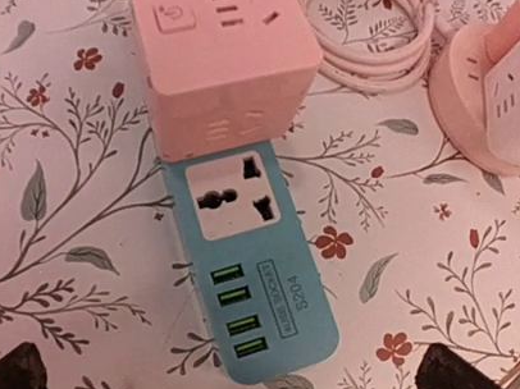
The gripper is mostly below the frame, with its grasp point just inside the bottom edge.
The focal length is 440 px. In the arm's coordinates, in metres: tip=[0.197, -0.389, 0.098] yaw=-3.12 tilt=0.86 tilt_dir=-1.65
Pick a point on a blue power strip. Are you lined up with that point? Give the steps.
Blue power strip: pixel (269, 319)
Going straight down, the gripper lands at: (206, 357)
Gap right in the picture ≈ 0.023 m
Gap up in the picture ≈ 0.017 m
Picture right, in the arm's axes = (cos(yaw), sin(yaw)) = (cos(-3.12), sin(-3.12)) = (-1.000, -0.022)
Picture up, in the arm's axes = (-sin(yaw), cos(yaw)) = (0.022, -1.000)
Move = gap right × picture right + gap up × picture up = 0.023 × (-1.000, -0.022) + 0.017 × (0.022, -1.000) = (-0.023, -0.018) m
New position = tip + move = (0.197, -0.389) + (-0.023, -0.018) = (0.174, -0.407) m
Distance to move = √((-0.023)² + (-0.018)²) = 0.029 m
Lined up (within 0.02 m)? 0.029 ≥ 0.02, so no
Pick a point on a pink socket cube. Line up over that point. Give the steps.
Pink socket cube: pixel (229, 49)
Going straight down, the gripper lands at: (206, 357)
Gap right in the picture ≈ 0.000 m
Gap up in the picture ≈ 0.099 m
Picture right, in the arm's axes = (cos(yaw), sin(yaw)) = (cos(-3.12), sin(-3.12)) = (-1.000, -0.022)
Picture up, in the arm's axes = (-sin(yaw), cos(yaw)) = (0.022, -1.000)
Move = gap right × picture right + gap up × picture up = 0.000 × (-1.000, -0.022) + 0.099 × (0.022, -1.000) = (0.002, -0.099) m
New position = tip + move = (0.197, -0.389) + (0.002, -0.099) = (0.199, -0.488) m
Distance to move = √(0.002² + (-0.099)²) = 0.099 m
Lined up to begin with (within 0.02 m)? 0.099 ≥ 0.02, so no
